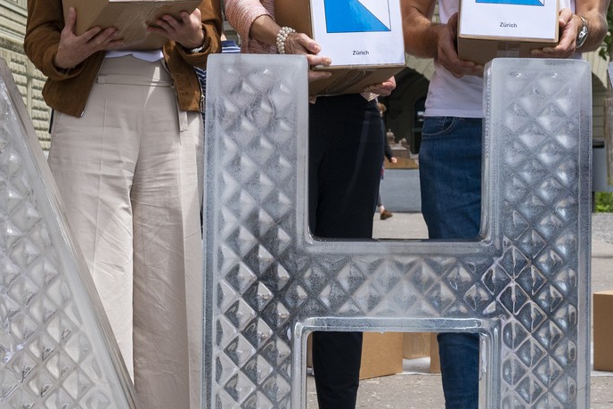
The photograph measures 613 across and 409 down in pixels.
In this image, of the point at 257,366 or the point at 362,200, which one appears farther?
the point at 362,200

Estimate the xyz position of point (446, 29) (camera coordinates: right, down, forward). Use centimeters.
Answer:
(33, -41, 347)

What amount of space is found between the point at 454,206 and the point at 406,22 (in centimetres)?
50

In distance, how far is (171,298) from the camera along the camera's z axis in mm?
3912

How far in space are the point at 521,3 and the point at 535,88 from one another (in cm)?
24

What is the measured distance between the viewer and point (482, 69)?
3.68 metres

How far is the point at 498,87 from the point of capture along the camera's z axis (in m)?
3.05

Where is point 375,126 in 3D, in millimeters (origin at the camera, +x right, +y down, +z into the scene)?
(181, -206, 3904)

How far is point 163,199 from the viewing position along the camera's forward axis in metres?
3.87

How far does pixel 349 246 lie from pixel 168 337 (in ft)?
3.37

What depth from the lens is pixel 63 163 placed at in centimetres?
380

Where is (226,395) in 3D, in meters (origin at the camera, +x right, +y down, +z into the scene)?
(-0.16, 0.38, 2.98)

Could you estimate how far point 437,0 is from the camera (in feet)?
13.2

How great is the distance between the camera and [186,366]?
12.8 feet

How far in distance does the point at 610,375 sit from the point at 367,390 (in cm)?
115

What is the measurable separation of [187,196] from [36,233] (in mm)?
843

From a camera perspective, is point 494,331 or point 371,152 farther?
point 371,152

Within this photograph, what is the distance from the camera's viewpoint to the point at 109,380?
10.1 feet

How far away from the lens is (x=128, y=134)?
380 centimetres

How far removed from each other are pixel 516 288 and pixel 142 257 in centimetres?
125

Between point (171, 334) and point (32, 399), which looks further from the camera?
point (171, 334)
